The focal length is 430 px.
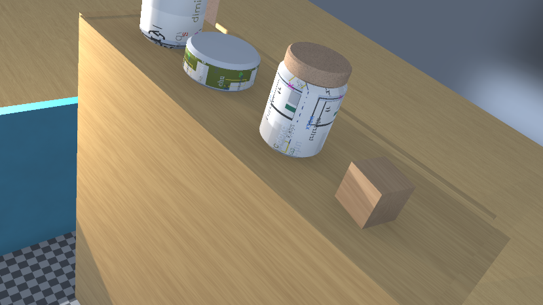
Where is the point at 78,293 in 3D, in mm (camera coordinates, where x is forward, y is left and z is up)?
(847, 377, -276)

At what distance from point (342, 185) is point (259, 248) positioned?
101 millimetres

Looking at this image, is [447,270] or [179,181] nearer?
[447,270]

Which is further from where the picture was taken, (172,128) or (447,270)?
(172,128)

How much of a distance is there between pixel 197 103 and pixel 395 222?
0.227m

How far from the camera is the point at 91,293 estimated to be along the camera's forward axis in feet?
2.595

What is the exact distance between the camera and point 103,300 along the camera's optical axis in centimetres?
75.4

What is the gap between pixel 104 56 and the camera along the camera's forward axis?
0.512 m

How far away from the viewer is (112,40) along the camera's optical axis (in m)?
0.499

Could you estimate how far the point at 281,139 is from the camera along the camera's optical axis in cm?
40.0

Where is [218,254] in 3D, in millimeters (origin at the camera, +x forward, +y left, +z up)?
(458, 56, -108)

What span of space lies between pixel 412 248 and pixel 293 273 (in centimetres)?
10.5

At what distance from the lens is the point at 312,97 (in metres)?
0.370

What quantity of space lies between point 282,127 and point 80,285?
2.067 feet

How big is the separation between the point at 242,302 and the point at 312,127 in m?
0.202

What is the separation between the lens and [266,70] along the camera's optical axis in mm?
550

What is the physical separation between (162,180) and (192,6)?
0.203m

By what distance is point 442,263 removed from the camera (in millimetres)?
356

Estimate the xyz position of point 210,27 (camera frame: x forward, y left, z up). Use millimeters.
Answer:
(609, 86, 177)

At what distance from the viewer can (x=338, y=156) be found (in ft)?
1.444
